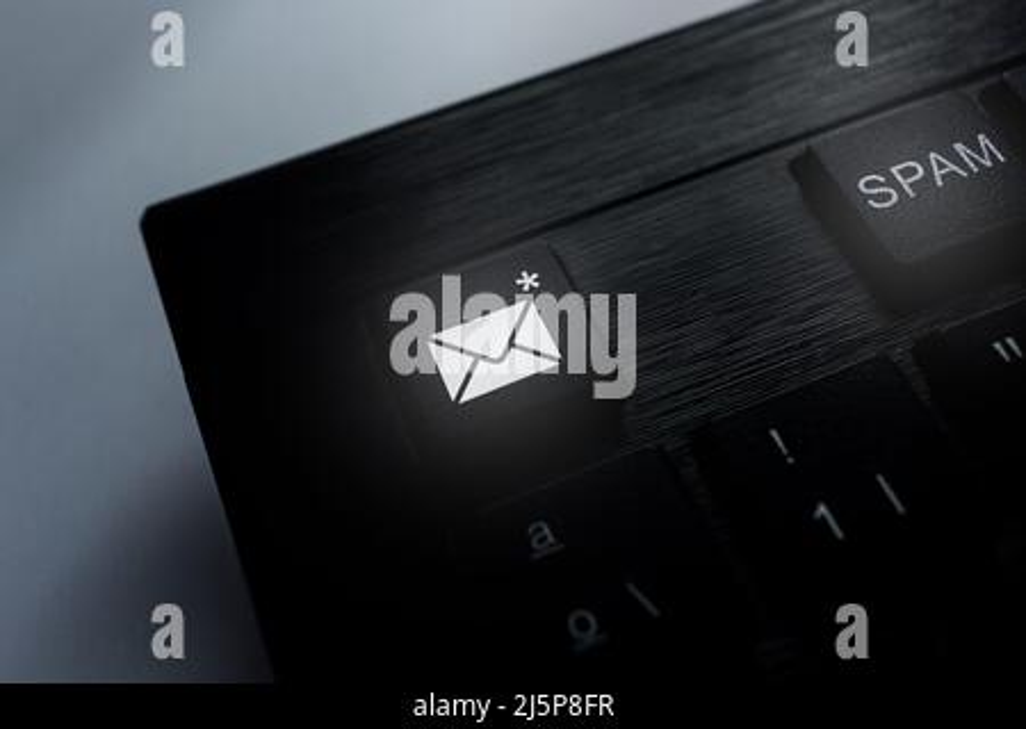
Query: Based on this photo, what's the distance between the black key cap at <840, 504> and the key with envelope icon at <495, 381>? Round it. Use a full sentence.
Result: The actual distance between the black key cap at <840, 504> and the key with envelope icon at <495, 381> is close to 2 centimetres.
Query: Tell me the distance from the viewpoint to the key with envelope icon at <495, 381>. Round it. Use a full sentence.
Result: The key with envelope icon at <495, 381> appears at a camera distance of 9 centimetres.
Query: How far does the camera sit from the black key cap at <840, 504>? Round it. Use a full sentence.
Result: The estimated depth of the black key cap at <840, 504> from the camera is 9 centimetres.
